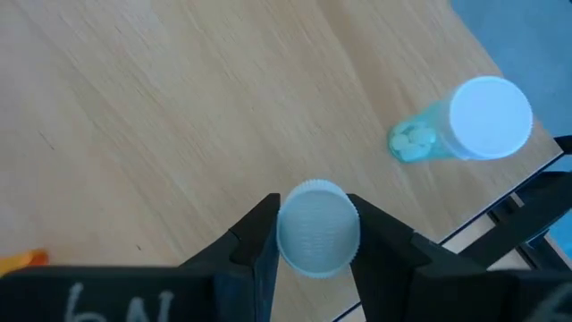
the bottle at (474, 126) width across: 1 inch.
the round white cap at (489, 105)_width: 1 inch.
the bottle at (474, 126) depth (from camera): 3 inches.
